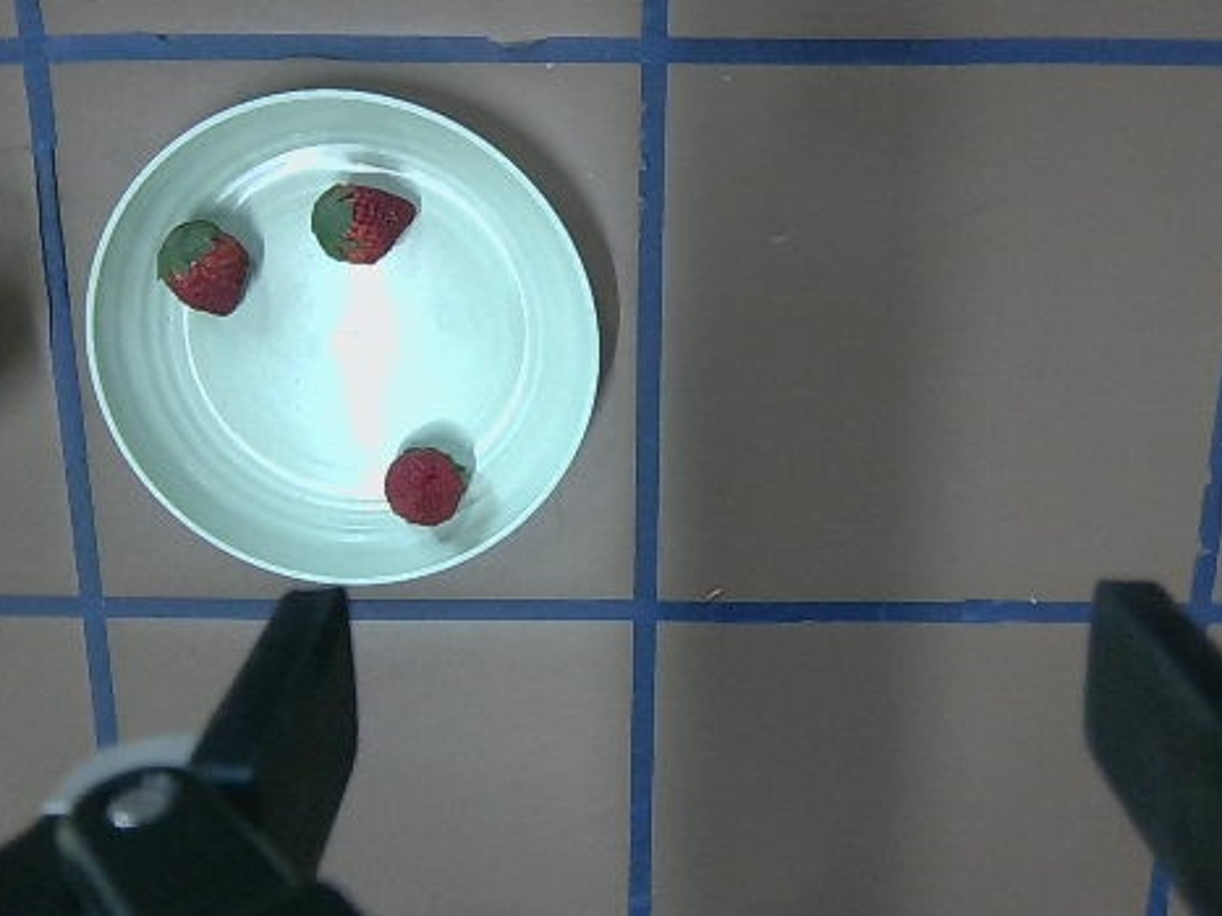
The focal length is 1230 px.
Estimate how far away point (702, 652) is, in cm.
53.2
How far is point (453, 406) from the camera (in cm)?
49.5
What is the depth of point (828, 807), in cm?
55.1
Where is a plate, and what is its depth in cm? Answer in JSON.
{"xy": [273, 422], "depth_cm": 49.7}
